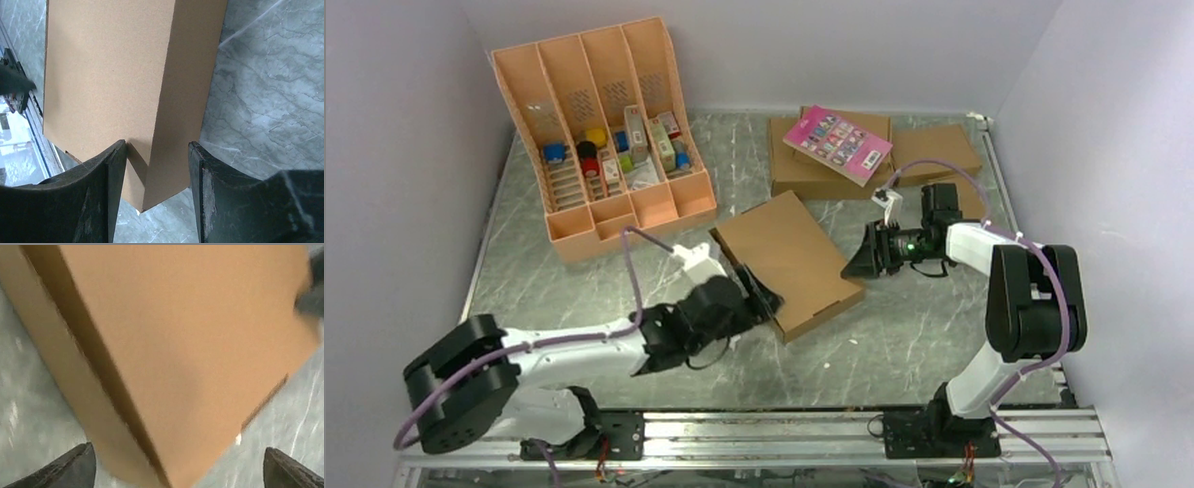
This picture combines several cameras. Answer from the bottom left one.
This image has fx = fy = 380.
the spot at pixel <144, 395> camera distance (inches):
6.7
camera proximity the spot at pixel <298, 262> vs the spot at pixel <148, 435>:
spot at pixel <148, 435>
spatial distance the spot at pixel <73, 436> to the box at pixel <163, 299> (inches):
3.8
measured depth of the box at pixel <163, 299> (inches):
7.0
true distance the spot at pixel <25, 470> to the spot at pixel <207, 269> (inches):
5.5
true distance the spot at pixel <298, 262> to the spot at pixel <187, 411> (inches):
5.5
